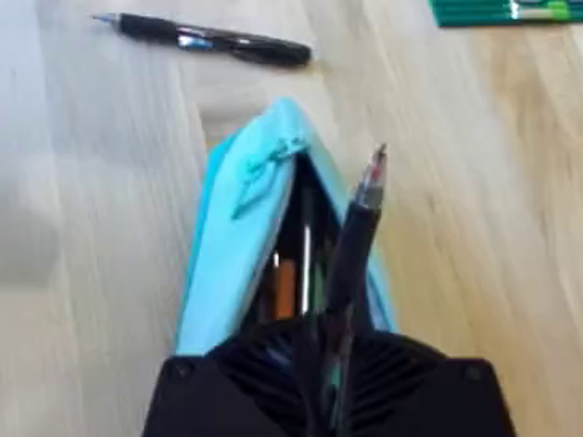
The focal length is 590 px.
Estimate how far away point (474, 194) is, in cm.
42.1
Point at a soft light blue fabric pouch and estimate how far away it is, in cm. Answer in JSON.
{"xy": [250, 162], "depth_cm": 30.5}
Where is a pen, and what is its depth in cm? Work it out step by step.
Position in the image: (255, 48)
Endpoints: (108, 23), (310, 58)
Size in the image = √((310 − 108)² + (58 − 23)²) = 205 px
Real size ≈ 13.6 cm
Distance = focal length × real size / size in the image = 590 × 13.6 / 205 = 39.1 cm
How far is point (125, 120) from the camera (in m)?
0.37
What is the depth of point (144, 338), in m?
0.34
